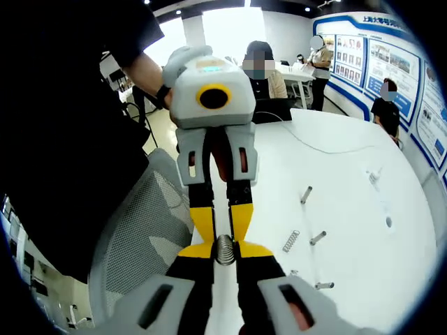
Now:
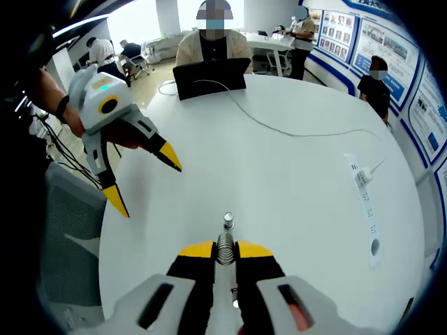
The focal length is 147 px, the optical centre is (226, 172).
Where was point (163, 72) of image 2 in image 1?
hidden
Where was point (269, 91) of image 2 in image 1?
[308, 122]
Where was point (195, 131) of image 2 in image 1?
[267, 148]
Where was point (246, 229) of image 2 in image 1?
[312, 203]
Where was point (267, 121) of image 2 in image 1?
[311, 143]
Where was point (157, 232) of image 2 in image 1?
[257, 208]
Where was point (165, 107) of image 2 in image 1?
hidden
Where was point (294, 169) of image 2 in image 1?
[332, 172]
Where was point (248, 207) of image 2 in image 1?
[311, 192]
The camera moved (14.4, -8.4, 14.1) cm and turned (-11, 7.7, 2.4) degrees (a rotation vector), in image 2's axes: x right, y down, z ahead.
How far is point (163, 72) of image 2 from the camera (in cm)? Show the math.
In image 1: hidden, so can't triangulate
Estimated depth ≈ 250.9 cm
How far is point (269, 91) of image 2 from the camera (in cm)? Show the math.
In image 1: (308, 122)
Lens distortion: too large to triangulate
Estimated depth ≈ 43.4 cm
